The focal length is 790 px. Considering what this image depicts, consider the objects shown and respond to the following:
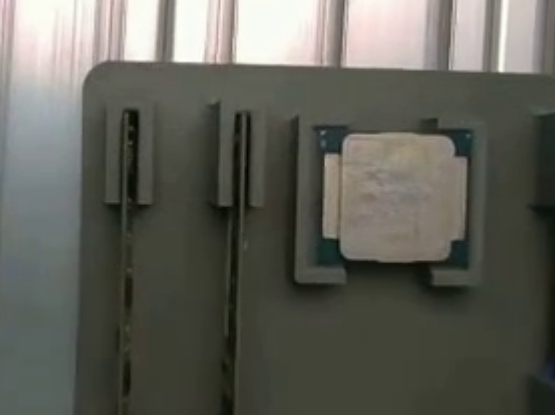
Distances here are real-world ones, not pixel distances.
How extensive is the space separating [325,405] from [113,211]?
101 mm

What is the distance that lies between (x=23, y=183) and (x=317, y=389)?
126mm

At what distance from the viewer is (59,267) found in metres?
0.271

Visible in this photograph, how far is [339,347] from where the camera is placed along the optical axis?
0.283m

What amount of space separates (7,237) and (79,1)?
0.289ft

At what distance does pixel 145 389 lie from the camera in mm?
270

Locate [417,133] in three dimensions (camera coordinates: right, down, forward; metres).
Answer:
(0.047, -0.026, 0.284)

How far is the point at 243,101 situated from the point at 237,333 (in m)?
0.080

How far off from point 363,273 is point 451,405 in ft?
0.187

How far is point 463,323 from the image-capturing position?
0.292 m

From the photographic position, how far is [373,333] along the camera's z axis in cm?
28.6

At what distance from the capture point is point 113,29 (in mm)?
276

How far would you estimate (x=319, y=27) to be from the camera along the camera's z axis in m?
0.291

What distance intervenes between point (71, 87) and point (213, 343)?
0.103m

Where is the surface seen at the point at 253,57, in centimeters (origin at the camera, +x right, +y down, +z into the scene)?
(-0.9, -5.4, 28.5)

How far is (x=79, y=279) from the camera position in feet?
0.882

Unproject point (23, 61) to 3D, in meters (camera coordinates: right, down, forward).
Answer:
(-0.090, -0.052, 0.269)

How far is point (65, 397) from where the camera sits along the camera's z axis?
271 millimetres
